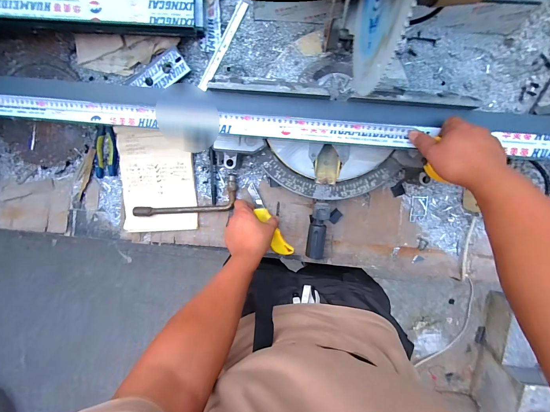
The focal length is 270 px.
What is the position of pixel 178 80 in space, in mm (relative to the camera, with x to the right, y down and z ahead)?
(-218, -285, 601)

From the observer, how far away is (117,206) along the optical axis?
25.86 inches

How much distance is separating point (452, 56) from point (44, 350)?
222.2 centimetres

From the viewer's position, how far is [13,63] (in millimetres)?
629

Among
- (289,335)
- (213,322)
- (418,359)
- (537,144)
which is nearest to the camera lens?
(213,322)

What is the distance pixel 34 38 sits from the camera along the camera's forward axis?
2.031ft

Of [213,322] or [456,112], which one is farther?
[456,112]

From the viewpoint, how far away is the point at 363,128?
48.6 cm

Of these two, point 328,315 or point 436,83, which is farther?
point 436,83

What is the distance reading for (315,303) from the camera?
0.553m

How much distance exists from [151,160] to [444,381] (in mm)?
1757

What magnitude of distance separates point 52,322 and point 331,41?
1.926 meters

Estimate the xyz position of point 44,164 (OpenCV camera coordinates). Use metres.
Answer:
(-0.563, -0.102, 0.645)

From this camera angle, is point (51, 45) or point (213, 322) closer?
point (213, 322)

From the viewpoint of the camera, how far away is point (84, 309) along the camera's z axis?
147.2 cm

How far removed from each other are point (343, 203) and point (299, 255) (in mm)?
163

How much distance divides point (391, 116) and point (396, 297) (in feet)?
3.759

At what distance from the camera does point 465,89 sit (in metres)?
0.578

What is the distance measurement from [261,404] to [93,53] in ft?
2.554

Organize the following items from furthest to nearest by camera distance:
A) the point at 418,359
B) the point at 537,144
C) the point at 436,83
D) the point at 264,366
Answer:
the point at 418,359 > the point at 436,83 > the point at 537,144 > the point at 264,366

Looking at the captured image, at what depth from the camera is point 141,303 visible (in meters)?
1.461

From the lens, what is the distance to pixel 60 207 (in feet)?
2.171

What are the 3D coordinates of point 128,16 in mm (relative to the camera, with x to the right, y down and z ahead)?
(-290, -375, 520)
